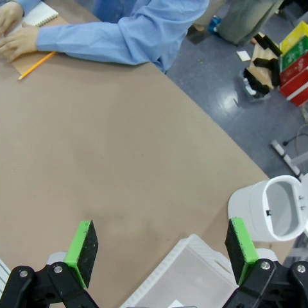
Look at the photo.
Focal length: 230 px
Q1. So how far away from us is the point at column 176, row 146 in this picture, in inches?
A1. About 21.4 in

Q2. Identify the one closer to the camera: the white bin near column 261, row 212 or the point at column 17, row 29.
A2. The white bin near column 261, row 212

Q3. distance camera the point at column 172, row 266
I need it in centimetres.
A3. About 45.6 cm

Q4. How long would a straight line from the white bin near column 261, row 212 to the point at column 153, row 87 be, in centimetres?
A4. About 39.4 cm

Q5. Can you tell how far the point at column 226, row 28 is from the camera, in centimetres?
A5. About 186.8 cm

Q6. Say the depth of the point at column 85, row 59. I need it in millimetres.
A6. About 564 mm

